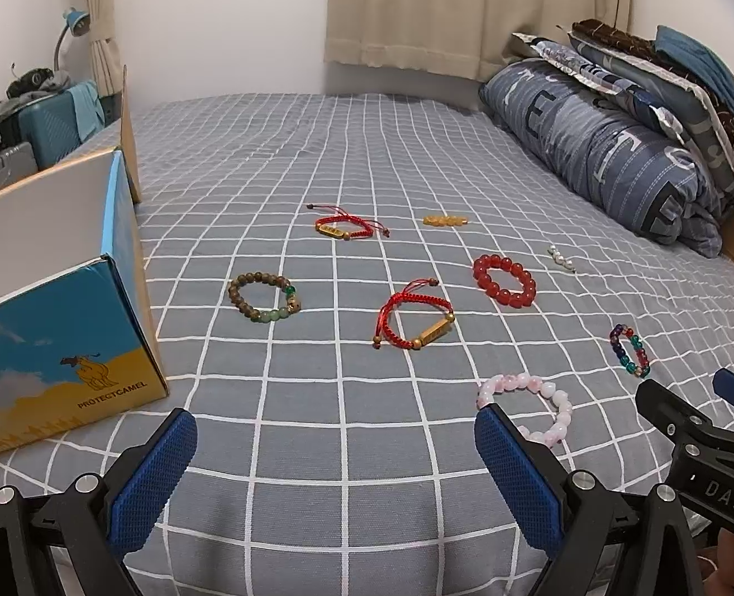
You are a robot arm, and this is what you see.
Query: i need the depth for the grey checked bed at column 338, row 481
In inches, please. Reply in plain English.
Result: Seen from the camera, the grey checked bed at column 338, row 481 lies at a depth of 6.4 in.
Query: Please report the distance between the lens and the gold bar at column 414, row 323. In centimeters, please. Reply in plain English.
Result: From the lens, the gold bar at column 414, row 323 is about 27.6 cm away.
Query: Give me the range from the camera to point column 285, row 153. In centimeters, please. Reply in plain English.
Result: Looking through the camera, point column 285, row 153 is about 66.8 cm away.
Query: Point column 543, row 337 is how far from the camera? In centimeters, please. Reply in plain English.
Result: The estimated depth of point column 543, row 337 from the camera is 27.9 cm.
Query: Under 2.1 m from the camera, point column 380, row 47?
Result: yes
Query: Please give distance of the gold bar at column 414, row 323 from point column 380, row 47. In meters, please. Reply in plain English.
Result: Point column 380, row 47 lies at a distance from the gold bar at column 414, row 323 of about 1.082 m.
